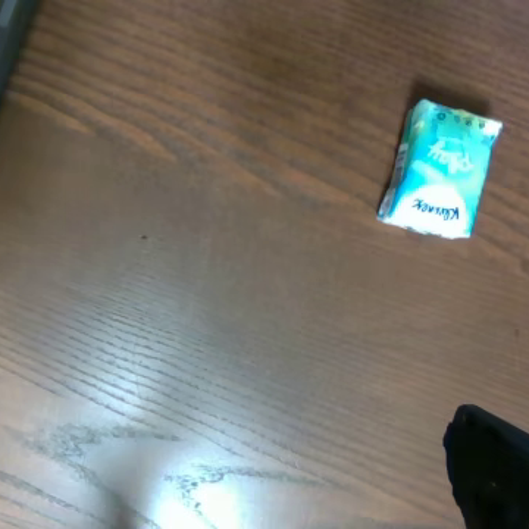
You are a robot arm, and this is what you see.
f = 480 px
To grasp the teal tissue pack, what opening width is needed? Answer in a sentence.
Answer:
Measured across, the teal tissue pack comes to 5.2 centimeters.
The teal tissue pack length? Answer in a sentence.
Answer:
The maximum extent of the teal tissue pack is roughly 7.5 centimeters.
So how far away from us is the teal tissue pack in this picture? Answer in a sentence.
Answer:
As far as I can tell, the teal tissue pack is 28.2 centimeters from the camera.
